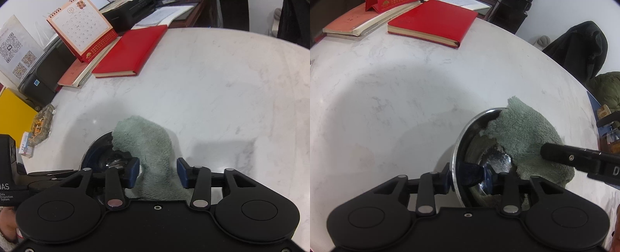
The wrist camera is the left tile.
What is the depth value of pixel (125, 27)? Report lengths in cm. 61.0
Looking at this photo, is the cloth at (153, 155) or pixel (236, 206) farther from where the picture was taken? cloth at (153, 155)
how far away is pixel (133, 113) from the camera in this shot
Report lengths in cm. 29.3
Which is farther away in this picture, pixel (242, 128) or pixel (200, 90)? pixel (200, 90)
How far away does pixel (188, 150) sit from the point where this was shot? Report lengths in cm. 21.8
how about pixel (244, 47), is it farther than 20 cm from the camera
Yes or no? yes
